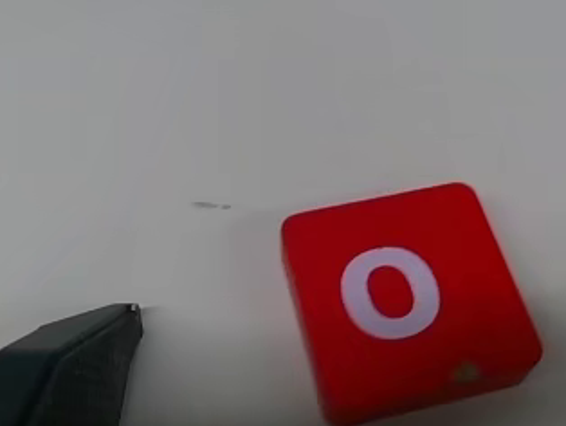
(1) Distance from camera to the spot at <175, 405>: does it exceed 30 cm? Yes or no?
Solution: no
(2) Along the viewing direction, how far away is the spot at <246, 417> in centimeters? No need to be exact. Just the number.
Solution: 10
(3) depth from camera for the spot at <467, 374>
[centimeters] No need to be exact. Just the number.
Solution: 10
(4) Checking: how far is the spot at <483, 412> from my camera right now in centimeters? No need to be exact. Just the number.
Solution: 10
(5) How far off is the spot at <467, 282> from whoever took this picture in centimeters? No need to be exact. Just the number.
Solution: 10
